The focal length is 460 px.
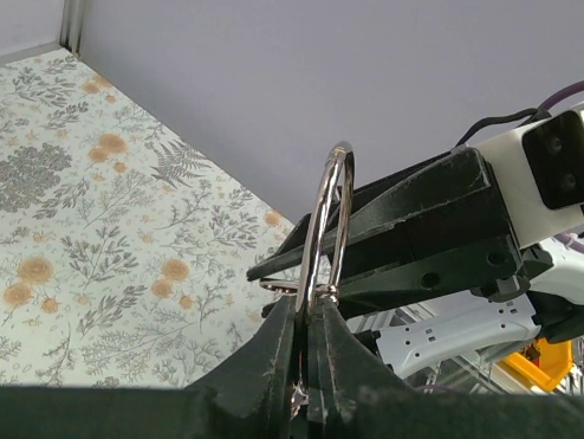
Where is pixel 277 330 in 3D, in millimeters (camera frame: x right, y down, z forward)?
(-3, 26, 107)

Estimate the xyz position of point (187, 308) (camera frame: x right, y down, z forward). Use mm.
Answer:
(-150, 128, 663)

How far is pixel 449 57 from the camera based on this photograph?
26.13 inches

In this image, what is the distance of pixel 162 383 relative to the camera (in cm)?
57.8

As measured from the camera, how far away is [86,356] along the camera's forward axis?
0.560 metres

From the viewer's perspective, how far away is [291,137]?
0.844 metres

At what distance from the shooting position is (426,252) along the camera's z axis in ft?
0.715

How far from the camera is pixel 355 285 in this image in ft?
0.728

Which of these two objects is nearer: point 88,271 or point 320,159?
point 88,271

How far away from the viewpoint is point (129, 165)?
2.589ft

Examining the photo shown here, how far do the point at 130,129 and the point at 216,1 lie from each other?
10.44 inches

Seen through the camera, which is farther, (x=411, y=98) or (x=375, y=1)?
(x=411, y=98)

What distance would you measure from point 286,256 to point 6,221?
57.3 cm

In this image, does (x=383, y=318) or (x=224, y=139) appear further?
(x=224, y=139)

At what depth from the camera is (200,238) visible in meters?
0.755

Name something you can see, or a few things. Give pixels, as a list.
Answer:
- ring (323, 215)

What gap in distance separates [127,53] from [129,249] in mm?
431

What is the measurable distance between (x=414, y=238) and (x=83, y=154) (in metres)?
0.679
